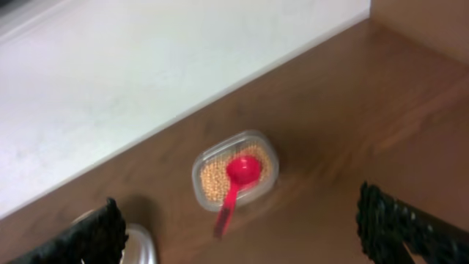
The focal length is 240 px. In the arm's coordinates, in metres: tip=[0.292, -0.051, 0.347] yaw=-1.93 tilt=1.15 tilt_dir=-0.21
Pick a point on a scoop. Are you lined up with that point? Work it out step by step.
Scoop: at (243, 168)
Where the gripper would land, going straight down: below the picture
Gap right in the picture ≈ -0.072 m
Gap up in the picture ≈ 0.201 m
Picture right, in the arm's axes = (cos(yaw), sin(yaw)) = (cos(-1.93), sin(-1.93)) = (-0.352, -0.936)
Picture up, in the arm's axes = (-sin(yaw), cos(yaw)) = (0.936, -0.352)
Move = gap right · picture right + gap up · picture up = -0.072 · (-0.352, -0.936) + 0.201 · (0.936, -0.352) = (0.213, -0.003) m
New position = tip + move = (0.292, -0.051) + (0.213, -0.003) = (0.505, -0.054) m
Distance to move = √(0.213² + (-0.003)²) = 0.213 m
Lined up (within 0.02 m)? 0.213 ≥ 0.02, so no
